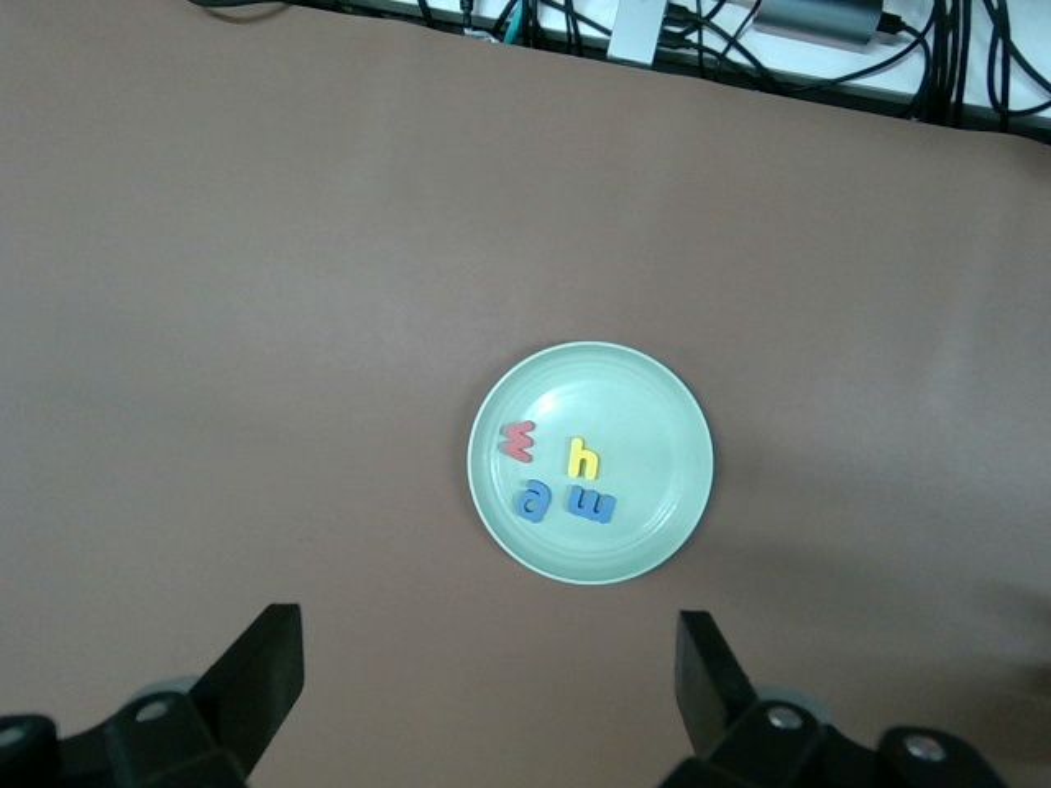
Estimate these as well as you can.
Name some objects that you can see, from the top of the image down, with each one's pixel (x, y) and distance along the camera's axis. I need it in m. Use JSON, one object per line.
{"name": "red letter", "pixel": [518, 440], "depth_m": 0.540}
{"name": "light green plate", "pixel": [590, 462], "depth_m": 0.534}
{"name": "blue letter a", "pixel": [532, 504], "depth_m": 0.543}
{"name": "blue letter a", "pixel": [593, 506], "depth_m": 0.535}

